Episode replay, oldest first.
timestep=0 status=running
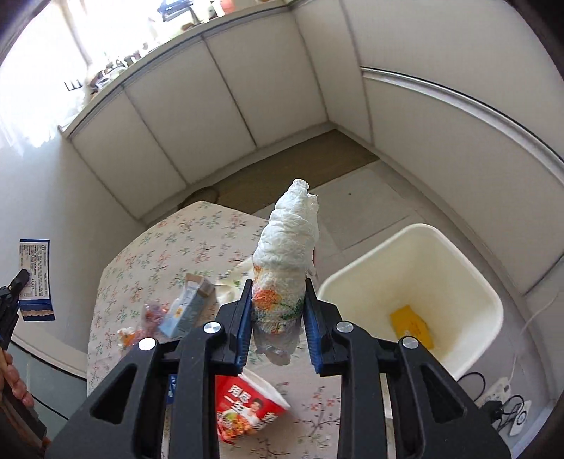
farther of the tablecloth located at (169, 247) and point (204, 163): point (204, 163)
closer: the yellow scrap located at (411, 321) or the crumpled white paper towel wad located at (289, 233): the crumpled white paper towel wad
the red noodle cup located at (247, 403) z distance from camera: 8 inches
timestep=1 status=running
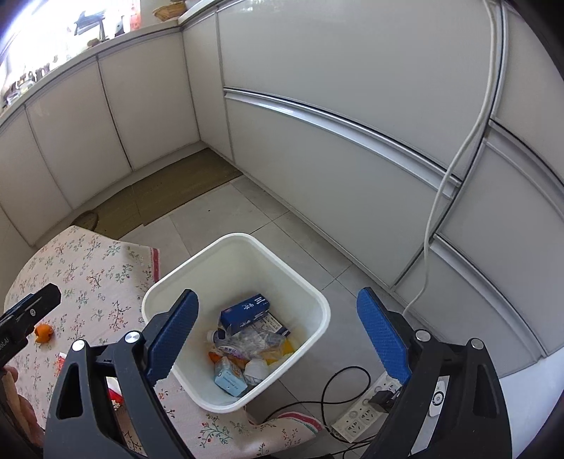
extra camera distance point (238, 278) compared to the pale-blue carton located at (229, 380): 5 inches
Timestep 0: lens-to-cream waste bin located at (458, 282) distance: 10 inches
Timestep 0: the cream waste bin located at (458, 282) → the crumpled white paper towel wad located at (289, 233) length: 13 inches
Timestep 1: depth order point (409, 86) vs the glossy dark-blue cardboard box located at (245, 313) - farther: the glossy dark-blue cardboard box located at (245, 313)
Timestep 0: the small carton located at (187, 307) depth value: 12 inches
